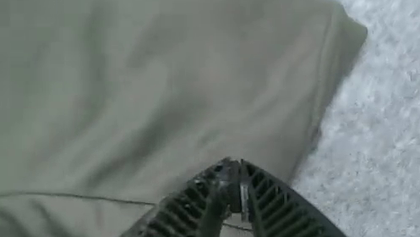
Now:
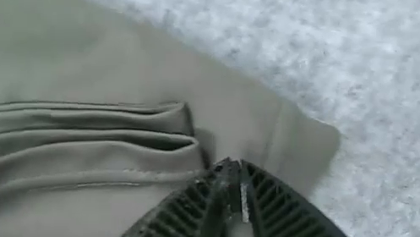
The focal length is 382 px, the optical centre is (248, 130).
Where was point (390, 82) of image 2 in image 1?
[395, 10]
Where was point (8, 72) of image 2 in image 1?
out of view
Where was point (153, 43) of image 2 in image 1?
out of view
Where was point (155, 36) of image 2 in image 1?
out of view
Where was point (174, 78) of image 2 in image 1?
out of view
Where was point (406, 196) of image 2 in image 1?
[411, 106]
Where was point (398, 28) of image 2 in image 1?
out of view
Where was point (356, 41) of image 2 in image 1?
out of view
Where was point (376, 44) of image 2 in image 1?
out of view
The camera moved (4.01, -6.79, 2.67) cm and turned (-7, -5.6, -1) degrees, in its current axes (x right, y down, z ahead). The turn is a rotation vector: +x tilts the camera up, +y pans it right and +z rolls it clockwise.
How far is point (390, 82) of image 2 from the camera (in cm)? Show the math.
In image 1: (395, 10)
Lens distortion: small
Without the rotation = (395, 10) rotated by (7, 5.6, 1) degrees = (451, -47)
Disparity in y = -47 − 82 = -129 px
Pixels from centre = -47 − 130 = -177 px
Depth = (focal length × move down − pixels from centre × move ahead) ÷ disparity = (382 × (-6.79) − (-177) × 2.67) ÷ (-129) = (-2593.78 − (-472.59)) ÷ (-129) = -2121.19 ÷ (-129) = 16.4 cm
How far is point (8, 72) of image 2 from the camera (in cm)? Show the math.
In image 1: out of view, so can't triangulate
Depth by eye ≈ 14.0 cm
